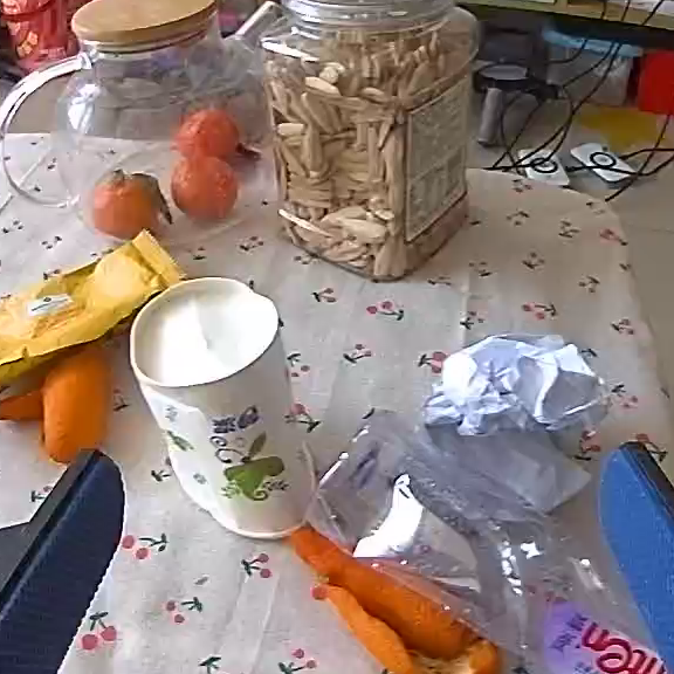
In the horizontal range covered by the paper cup near (203, 344) and the yellow snack packet near (86, 302), is the paper cup near (203, 344) at the left or right end?
Right.
If the image were flipped left-to-right, on which side of the yellow snack packet near (86, 302) would the paper cup near (203, 344) be, right or left?
Left.
